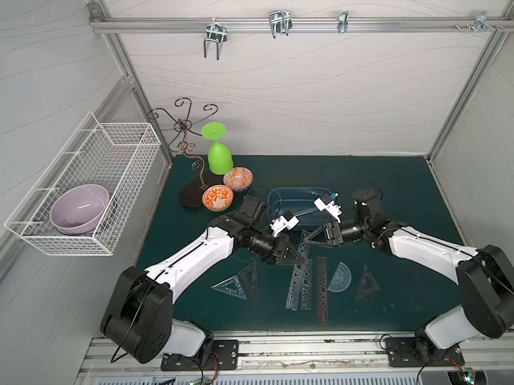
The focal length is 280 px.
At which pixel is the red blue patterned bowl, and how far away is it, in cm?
(240, 179), 114.5 cm
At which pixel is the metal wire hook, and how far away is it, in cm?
(281, 21), 77.8 cm
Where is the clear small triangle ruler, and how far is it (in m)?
(232, 285), 0.877 m
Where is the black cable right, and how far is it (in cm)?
(421, 379), 72.2 cm
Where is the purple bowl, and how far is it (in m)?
(77, 210), 0.623 m
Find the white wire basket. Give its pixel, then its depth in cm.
(84, 201), 62.4 cm
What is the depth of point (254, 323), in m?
0.840
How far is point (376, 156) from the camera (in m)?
1.265
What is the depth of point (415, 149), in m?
1.248
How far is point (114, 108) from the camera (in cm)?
83.7
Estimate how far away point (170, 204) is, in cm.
108.3
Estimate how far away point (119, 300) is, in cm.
43.9
